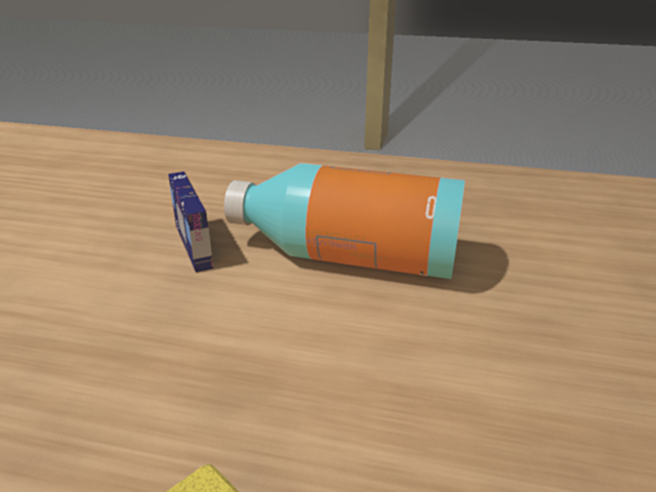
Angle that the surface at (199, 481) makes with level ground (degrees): 0
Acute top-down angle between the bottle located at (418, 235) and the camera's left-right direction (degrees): 15
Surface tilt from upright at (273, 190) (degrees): 44
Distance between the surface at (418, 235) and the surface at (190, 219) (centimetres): 14
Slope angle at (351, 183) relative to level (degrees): 22
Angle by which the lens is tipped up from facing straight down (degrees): 60
